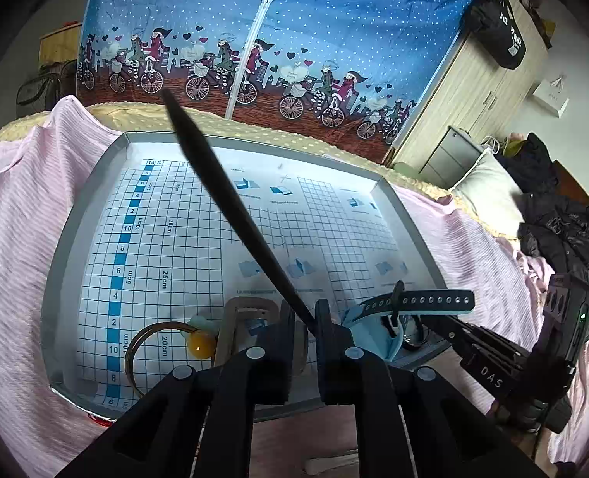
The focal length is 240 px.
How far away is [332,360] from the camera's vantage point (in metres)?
0.073

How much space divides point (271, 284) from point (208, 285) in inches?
1.95

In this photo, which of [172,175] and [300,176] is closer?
[172,175]

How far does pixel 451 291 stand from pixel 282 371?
0.365 feet

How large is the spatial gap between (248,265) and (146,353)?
4.12 inches

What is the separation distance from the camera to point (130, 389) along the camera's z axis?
0.099 metres

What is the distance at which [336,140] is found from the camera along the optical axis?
3.120 ft

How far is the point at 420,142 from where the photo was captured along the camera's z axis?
1.045 meters

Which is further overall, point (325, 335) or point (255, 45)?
point (255, 45)

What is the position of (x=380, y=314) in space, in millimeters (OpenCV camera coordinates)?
(55, 48, 139)

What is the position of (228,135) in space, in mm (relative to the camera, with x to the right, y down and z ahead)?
(-99, -153, 321)

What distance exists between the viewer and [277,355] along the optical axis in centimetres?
7.5

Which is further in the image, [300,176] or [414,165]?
[414,165]

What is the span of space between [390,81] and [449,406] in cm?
102.2

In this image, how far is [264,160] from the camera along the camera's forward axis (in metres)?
0.265

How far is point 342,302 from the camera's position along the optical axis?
0.657ft

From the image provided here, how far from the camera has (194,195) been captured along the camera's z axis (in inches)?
8.22
